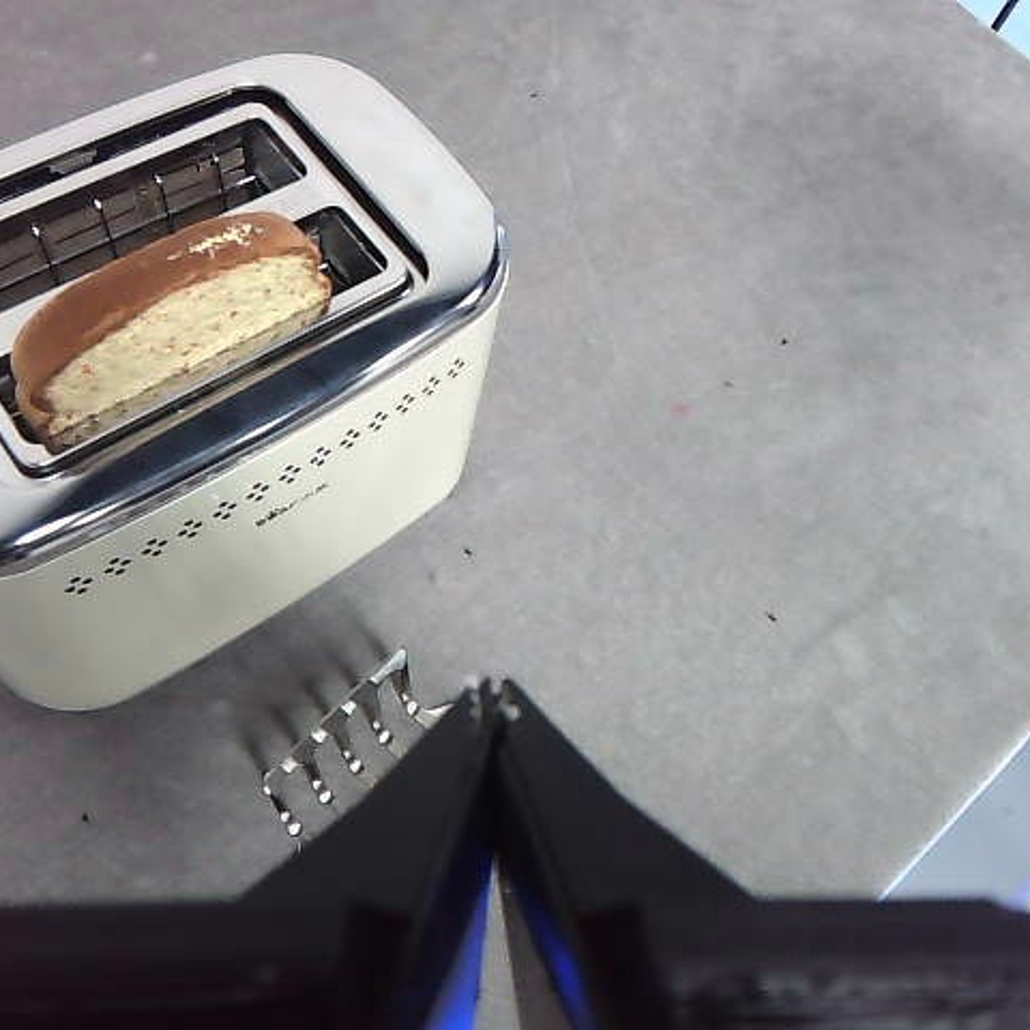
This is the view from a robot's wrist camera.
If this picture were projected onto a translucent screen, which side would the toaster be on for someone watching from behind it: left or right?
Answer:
right
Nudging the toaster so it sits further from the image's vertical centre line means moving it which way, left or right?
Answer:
left
